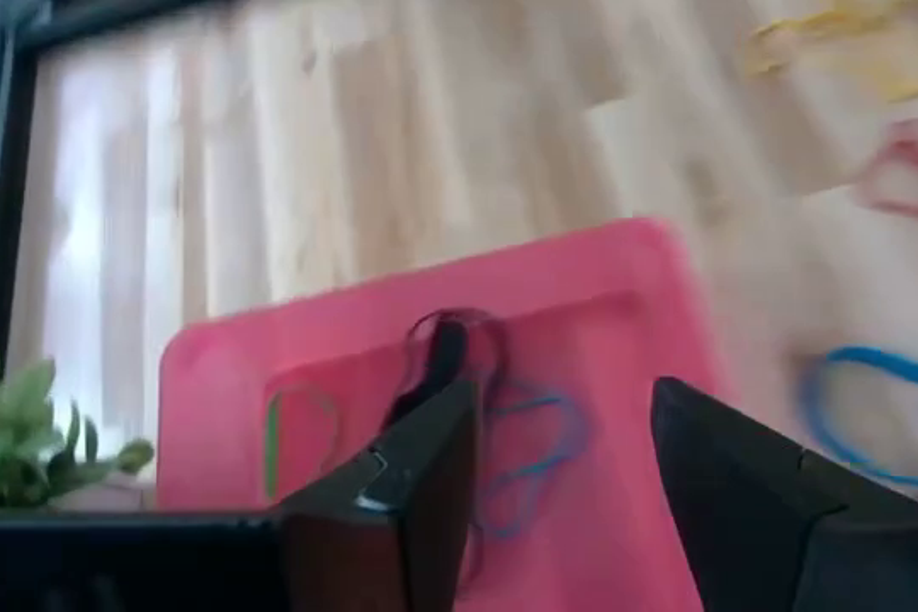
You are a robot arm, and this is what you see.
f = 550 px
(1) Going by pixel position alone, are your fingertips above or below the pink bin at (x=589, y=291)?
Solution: Below
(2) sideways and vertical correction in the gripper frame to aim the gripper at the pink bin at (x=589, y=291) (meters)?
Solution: Right: 0.023 meters / down: 0.039 meters
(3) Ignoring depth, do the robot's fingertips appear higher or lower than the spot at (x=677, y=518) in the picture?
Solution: Higher
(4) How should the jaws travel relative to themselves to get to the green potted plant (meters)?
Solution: Left: 0.211 meters / down: 0.081 meters / forward: 0.089 meters
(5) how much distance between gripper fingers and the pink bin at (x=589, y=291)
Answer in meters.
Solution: Around 0.200 meters
